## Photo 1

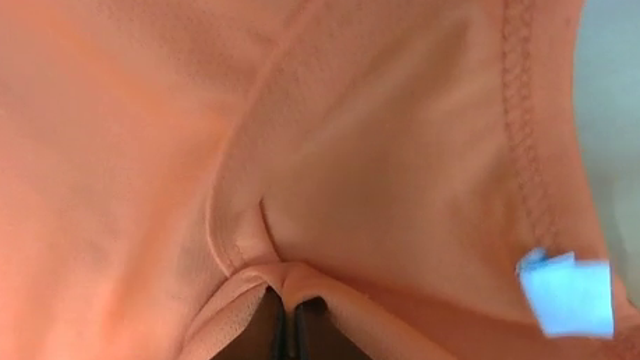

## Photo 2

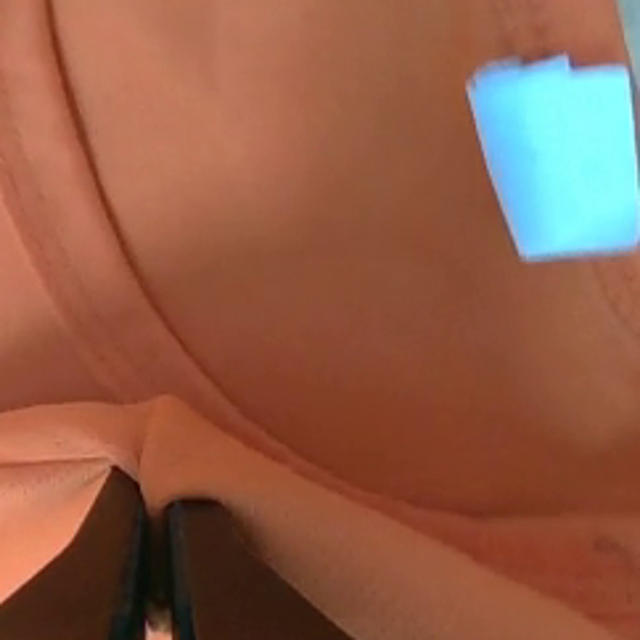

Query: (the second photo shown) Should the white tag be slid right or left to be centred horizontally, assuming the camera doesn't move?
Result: left
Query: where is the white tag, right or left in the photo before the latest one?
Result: right
